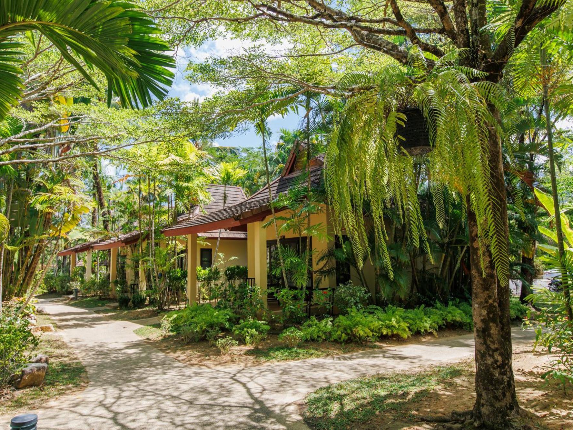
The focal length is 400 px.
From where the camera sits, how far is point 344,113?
312 cm

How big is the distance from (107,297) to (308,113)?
1752cm

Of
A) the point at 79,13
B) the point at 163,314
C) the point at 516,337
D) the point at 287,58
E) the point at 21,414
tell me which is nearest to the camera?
the point at 79,13

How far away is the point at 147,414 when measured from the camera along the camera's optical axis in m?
4.86

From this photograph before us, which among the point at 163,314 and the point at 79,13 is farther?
the point at 163,314

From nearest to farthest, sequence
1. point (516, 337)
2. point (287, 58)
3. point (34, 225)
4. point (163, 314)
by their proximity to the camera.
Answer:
point (287, 58) < point (516, 337) < point (34, 225) < point (163, 314)

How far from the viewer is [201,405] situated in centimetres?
511

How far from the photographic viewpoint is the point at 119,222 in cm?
3107

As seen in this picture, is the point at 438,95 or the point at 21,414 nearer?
the point at 438,95

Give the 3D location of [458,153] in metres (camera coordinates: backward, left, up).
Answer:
(-2.61, -1.11, 0.39)

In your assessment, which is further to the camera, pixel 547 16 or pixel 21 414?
pixel 21 414

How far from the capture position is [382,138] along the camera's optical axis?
286cm

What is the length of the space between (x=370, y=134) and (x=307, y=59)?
5179mm

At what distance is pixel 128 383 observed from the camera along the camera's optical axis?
20.6ft

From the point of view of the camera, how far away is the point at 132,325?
12.6 m

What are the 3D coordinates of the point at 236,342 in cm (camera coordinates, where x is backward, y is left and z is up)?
(-848, 104, -266)

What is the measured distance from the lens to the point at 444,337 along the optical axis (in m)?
9.47

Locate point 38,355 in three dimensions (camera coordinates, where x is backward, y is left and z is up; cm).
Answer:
(-697, 428, -243)

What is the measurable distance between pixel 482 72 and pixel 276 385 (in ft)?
15.8

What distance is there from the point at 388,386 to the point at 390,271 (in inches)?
114

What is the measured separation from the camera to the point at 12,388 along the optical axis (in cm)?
582

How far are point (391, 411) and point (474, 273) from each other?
1809 mm

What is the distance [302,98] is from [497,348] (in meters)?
7.19
